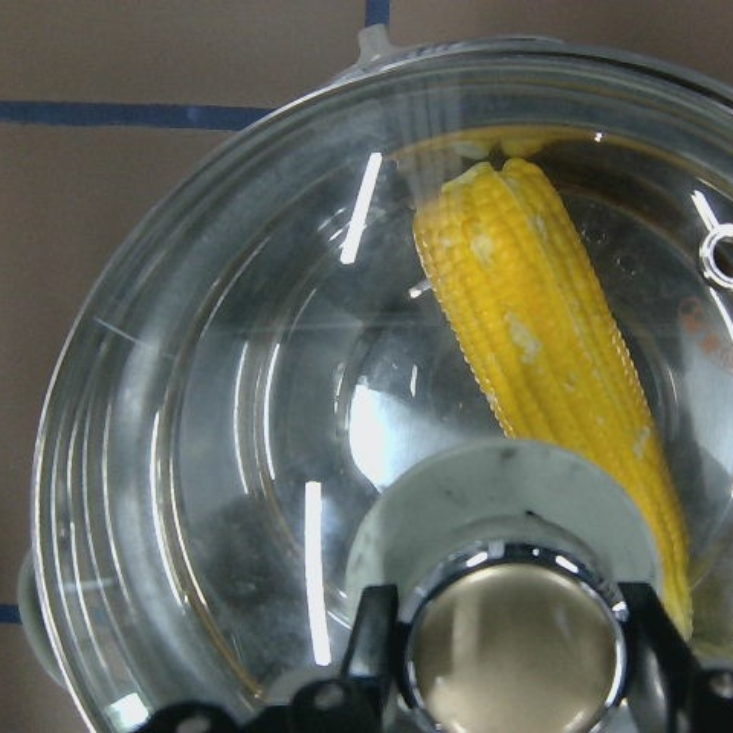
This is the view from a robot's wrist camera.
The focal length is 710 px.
<question>What is the depth gap between the gripper fingertips and the corn, along the approach direction only?</question>
<answer>For the fingertips to be even with the corn, the arm must advance 0.066 meters.</answer>
<question>How far should the fingers shift up or down, in the wrist frame, to be in line with the corn?</question>
<answer>The up/down offset of the corn from the tool axis, in the gripper frame, is 0.086 meters up.</answer>
